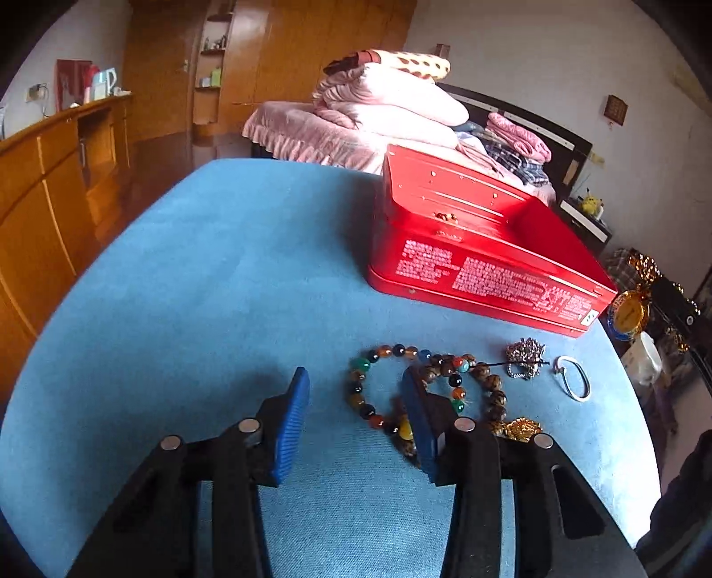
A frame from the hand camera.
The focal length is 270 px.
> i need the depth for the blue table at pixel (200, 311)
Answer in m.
Roughly 0.156 metres.
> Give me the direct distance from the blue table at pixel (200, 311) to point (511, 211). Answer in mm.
I'd say 424 millimetres.
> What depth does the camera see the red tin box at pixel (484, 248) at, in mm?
The depth is 166 millimetres.
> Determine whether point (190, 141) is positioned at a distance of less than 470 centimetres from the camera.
Yes.
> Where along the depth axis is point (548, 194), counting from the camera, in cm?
162.6 centimetres, roughly.
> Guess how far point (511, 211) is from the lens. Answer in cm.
I'd say 35.8 centimetres.
